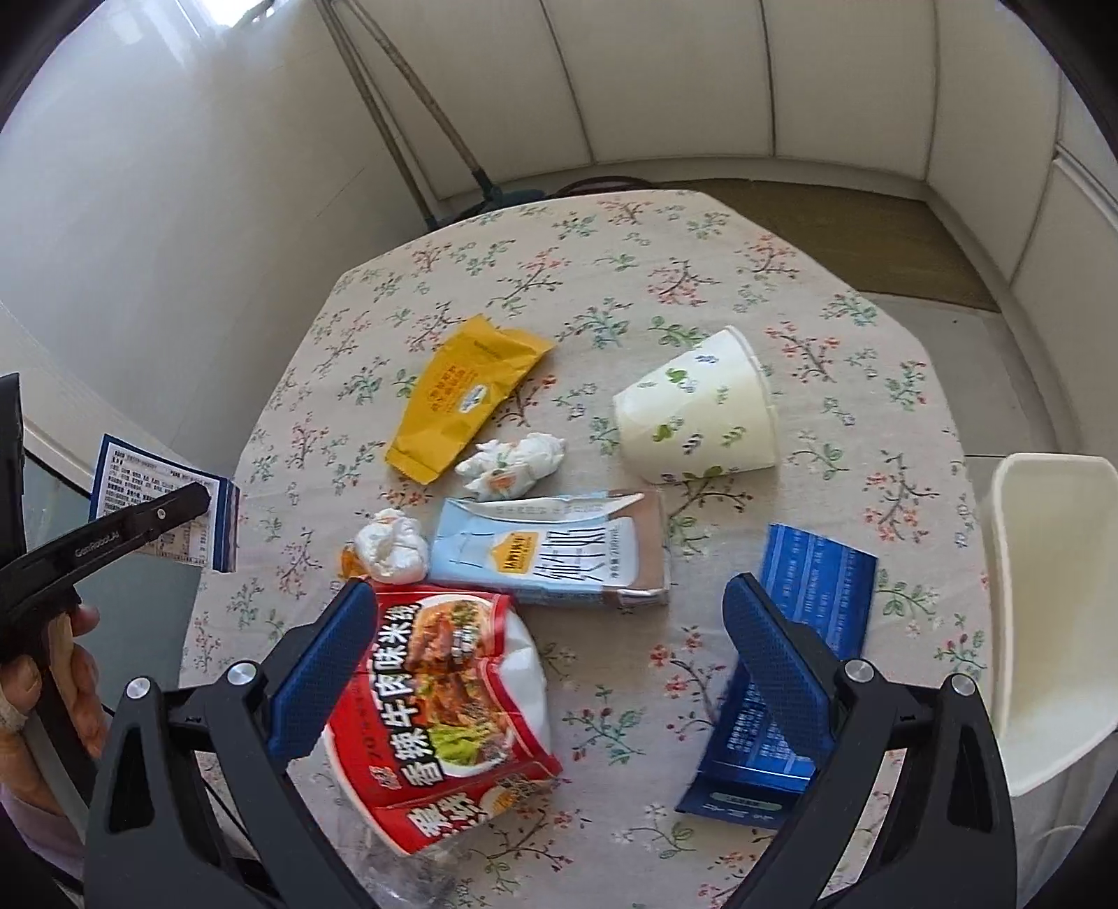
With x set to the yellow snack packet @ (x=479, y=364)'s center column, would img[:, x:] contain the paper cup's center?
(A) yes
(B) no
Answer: (A)
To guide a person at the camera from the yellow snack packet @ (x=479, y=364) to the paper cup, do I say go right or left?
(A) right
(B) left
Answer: (A)
